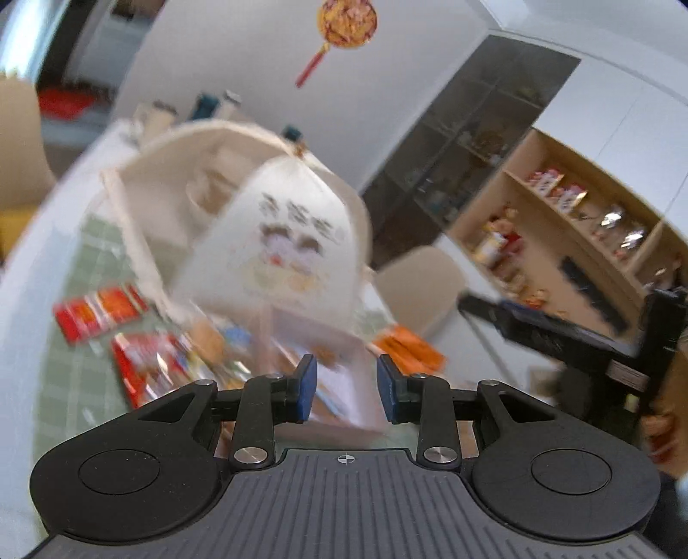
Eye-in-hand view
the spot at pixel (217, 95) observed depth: 150.1 centimeters.
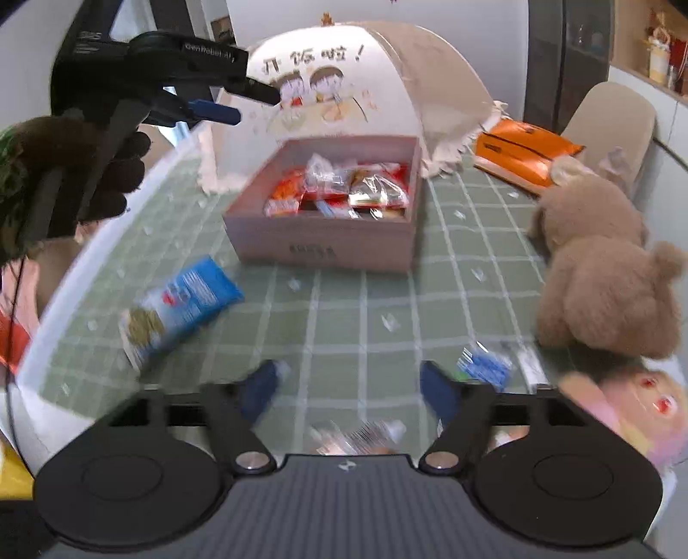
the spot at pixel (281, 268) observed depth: 34.6 centimeters.
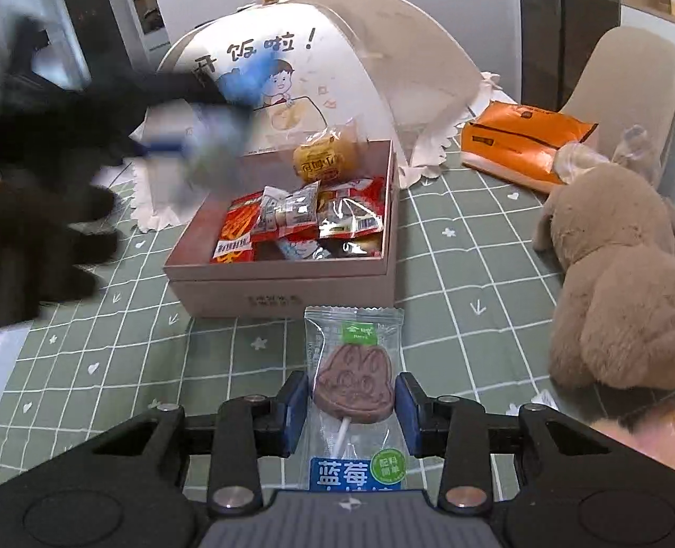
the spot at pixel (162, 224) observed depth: 51.1 centimeters.
